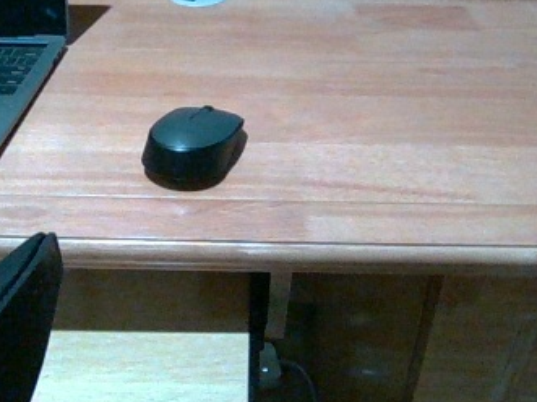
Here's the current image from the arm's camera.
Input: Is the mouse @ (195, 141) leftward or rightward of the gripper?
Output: Left
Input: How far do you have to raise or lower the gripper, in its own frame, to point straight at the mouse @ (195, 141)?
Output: Down by 16.2 cm
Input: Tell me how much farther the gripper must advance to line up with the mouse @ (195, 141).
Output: Roughly 28.1 cm
